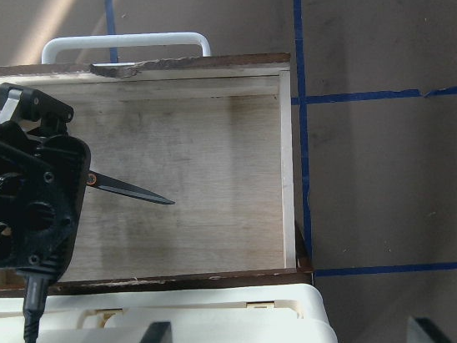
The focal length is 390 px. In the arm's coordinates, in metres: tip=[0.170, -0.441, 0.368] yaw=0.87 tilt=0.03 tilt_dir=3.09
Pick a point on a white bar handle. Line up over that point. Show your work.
White bar handle: at (55, 45)
Where the gripper would land: (276, 223)
Error right in the image ≈ -0.206 m
Error up in the image ≈ 0.181 m
Image right, in the arm's axes = (cos(yaw), sin(yaw)) = (cos(0.87), sin(0.87)) = (0.645, 0.764)
Image up, in the arm's axes = (-sin(yaw), cos(yaw)) = (-0.764, 0.645)
Move = error right × image right + error up × image up = -0.206 × (0.645, 0.764) + 0.181 × (-0.764, 0.645) = (-0.271, -0.041) m
Target = tip + move = (0.170, -0.441) + (-0.271, -0.041) = (-0.101, -0.482) m
Distance to move = √((-0.271)² + (-0.041)²) = 0.274 m
Lined up before the move (within 0.02 m)? 0.274 ≥ 0.02, so no
